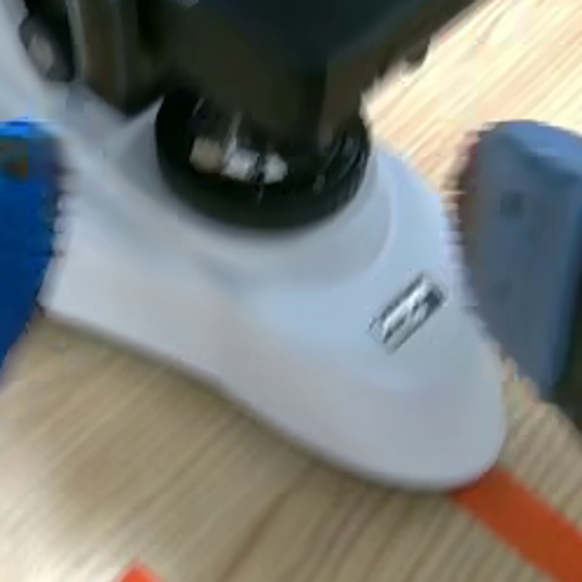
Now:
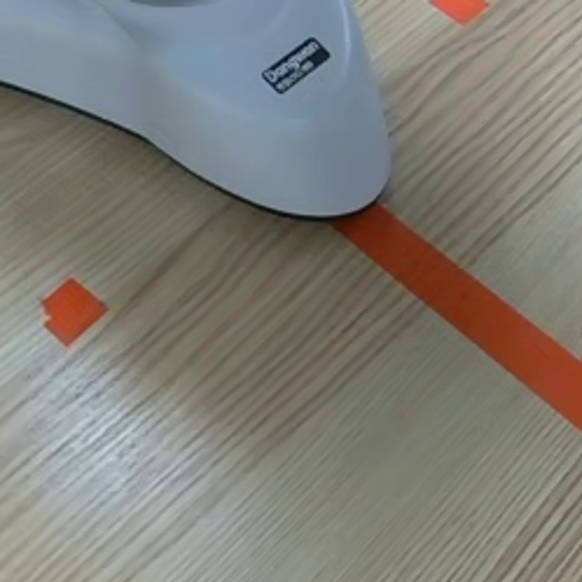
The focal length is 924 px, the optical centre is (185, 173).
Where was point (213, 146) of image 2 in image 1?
[312, 406]
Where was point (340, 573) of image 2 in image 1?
out of view
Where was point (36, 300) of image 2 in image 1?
out of view
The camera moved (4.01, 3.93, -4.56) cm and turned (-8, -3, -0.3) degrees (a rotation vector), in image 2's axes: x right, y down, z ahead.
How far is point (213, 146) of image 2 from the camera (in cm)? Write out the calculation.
In image 1: (312, 406)
Lens distortion: small
With the camera's turn undone = (312, 406) rotated by (8, 3, 0.3) degrees = (357, 275)
Disparity in x = 357 − 213 = 144 px
Pixels from centre = 357 − 185 = 172 px
Depth = (focal length × move right − pixels from centre × move ahead) ÷ disparity = (924 × 4.01 − 172 × (-4.56)) ÷ 144 = (3705.24 − (-784.32)) ÷ 144 = 4489.56 ÷ 144 = 31.2 cm
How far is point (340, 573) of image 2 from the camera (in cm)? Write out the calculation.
In image 1: out of view, so can't triangulate
Depth by eye ≈ 26.8 cm
